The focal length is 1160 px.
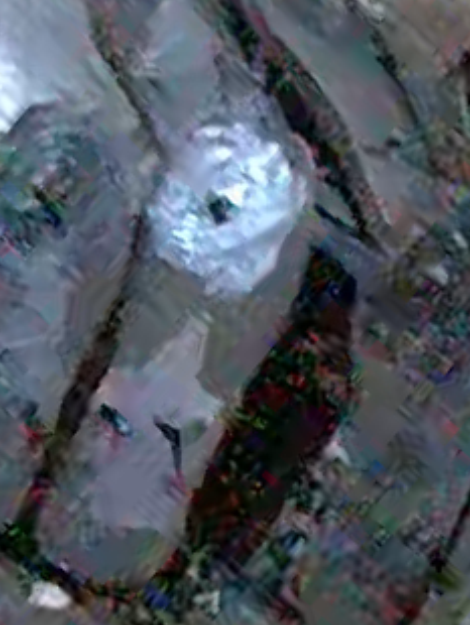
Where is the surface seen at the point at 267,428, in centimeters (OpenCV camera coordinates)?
(1.7, 6.0, 59.4)

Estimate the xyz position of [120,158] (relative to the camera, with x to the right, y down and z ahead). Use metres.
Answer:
(-0.063, -0.084, 0.644)

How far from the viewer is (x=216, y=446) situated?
23.32 inches

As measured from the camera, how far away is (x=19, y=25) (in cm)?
75.0

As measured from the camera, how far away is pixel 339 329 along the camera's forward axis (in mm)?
603

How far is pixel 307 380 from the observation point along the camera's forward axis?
0.599m

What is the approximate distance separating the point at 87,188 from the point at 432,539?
0.260 m

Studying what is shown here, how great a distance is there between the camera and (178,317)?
61.1 centimetres

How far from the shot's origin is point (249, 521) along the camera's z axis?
58.4cm

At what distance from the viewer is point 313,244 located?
618 mm

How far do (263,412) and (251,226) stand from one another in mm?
101

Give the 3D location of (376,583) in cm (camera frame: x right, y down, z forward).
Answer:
(7.0, 13.5, 56.8)

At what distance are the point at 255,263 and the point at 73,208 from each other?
4.02 inches

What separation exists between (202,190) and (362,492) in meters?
0.184

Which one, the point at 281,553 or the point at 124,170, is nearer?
the point at 281,553

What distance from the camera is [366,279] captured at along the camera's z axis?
60.8 centimetres

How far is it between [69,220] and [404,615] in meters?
0.270

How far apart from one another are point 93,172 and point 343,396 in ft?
0.599

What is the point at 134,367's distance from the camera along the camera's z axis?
608 mm
